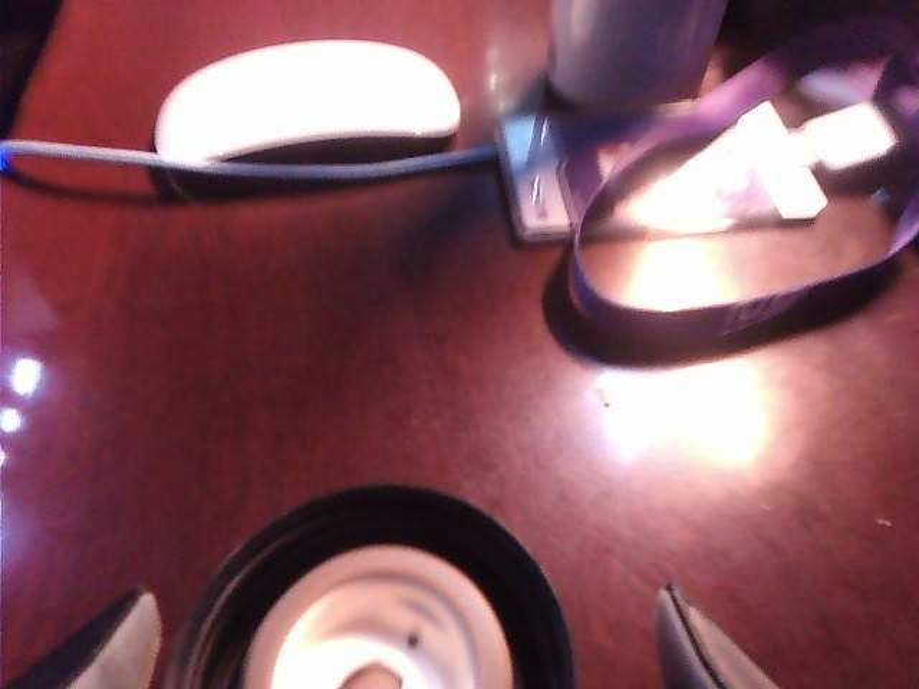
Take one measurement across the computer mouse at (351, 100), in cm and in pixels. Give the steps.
Physical size ≈ 11.4 cm
Edge pixels: (164, 102), (458, 99)
Size in the image = sqrt((458 - 164)^2 + (102 - 99)^2) = 294 px
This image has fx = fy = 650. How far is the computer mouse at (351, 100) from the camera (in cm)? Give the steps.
Depth = focal length * physical size / size in the image = 650 * 11.4 / 294 = 25.2 cm
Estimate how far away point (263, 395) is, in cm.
17.9
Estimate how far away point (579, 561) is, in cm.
14.9
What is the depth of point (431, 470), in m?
0.164
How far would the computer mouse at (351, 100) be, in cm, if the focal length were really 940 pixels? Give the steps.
Depth = focal length * physical size / size in the image = 940 * 11.4 / 294 = 36.4 cm
